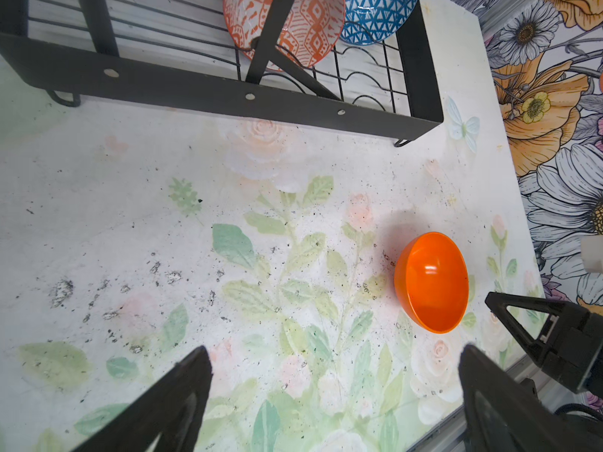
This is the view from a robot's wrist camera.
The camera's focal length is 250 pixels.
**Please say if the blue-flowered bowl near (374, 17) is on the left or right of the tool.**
right

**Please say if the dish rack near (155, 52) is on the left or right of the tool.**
left

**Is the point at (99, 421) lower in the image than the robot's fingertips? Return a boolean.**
True

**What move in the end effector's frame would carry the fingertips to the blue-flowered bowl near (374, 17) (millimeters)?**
60 to the right, 164 up, 382 forward

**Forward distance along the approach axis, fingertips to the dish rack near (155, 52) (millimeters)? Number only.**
226

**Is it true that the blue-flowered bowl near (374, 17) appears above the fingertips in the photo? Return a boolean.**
True

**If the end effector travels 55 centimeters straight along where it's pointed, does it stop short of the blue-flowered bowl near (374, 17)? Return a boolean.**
False

